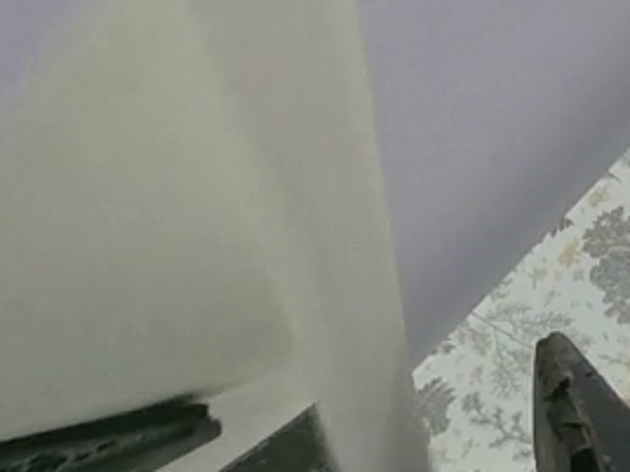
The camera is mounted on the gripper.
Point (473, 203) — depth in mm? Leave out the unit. 796
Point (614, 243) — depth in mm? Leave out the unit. 692
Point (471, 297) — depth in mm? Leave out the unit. 797
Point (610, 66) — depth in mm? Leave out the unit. 794
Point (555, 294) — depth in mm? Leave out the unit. 702
